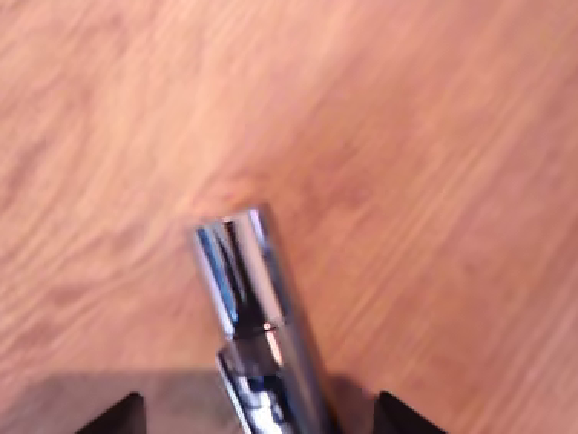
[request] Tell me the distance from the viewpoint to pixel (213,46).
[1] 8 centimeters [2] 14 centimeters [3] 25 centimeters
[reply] [2] 14 centimeters
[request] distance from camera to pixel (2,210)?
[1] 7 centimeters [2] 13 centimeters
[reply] [2] 13 centimeters
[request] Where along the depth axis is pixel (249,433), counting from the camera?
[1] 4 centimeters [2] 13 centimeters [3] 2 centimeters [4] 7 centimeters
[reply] [2] 13 centimeters
